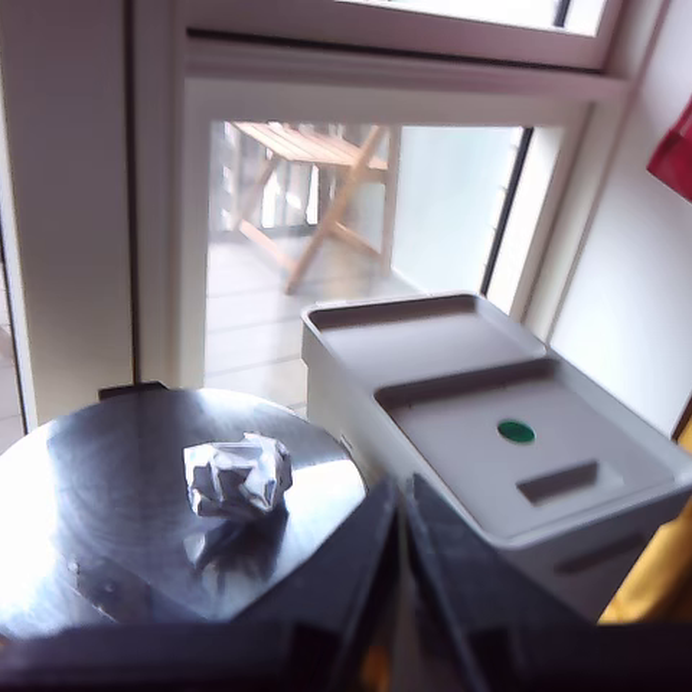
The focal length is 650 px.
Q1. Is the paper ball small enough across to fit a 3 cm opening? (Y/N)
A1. N.

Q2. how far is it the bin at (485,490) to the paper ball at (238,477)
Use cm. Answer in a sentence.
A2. Between the bin and the paper ball, the distance is 19.4 cm.

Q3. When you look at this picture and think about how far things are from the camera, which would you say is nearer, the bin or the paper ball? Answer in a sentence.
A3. Comparing the bin with the paper ball, the nearer to the camera is the paper ball.

